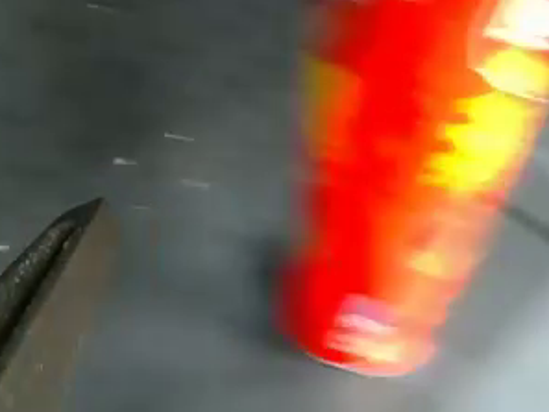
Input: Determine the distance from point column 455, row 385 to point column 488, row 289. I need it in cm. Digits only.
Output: 5.9
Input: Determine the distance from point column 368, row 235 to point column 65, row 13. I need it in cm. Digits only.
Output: 12.7
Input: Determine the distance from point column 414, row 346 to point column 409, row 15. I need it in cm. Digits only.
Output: 15.3
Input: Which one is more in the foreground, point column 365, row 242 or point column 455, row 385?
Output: point column 365, row 242
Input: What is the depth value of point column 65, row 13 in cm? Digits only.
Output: 21.3
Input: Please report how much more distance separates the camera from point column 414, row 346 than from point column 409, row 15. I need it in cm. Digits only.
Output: 10.3
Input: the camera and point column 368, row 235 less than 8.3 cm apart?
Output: no
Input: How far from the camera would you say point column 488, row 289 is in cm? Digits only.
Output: 28.5
